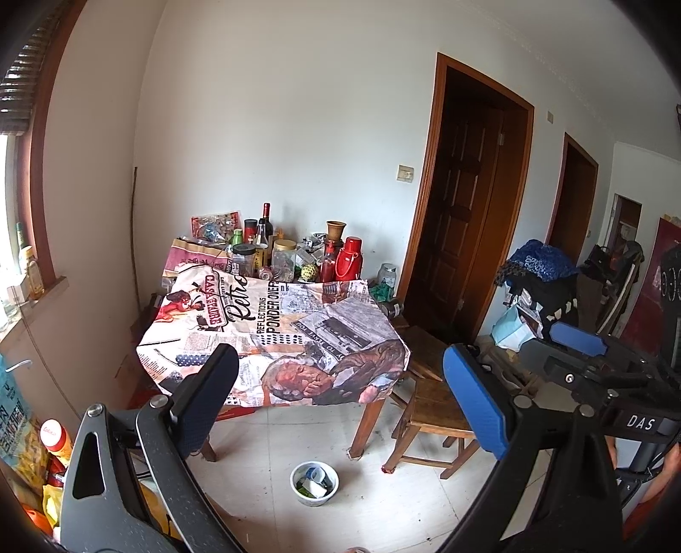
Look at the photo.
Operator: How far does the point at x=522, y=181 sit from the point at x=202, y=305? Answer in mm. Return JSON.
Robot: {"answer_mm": 2010}
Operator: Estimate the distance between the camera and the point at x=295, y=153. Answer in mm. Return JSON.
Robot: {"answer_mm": 1139}
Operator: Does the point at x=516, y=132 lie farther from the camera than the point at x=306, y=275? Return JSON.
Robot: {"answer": true}
